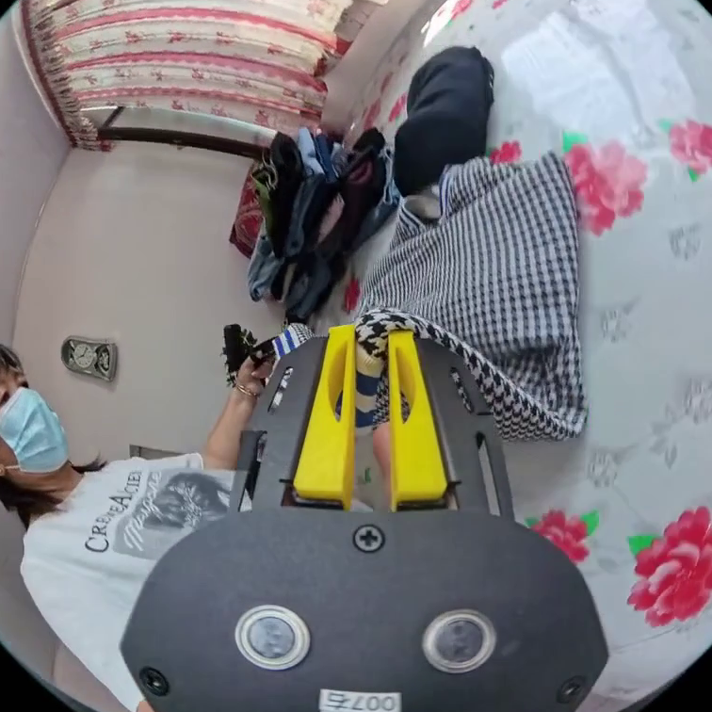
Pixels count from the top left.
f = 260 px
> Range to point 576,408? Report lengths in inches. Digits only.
9.6
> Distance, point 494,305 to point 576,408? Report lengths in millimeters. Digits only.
170
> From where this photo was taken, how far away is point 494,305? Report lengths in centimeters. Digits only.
32.5
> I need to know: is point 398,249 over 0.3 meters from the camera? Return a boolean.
true
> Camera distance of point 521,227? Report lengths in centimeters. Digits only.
29.5
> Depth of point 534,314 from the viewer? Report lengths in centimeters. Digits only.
28.6
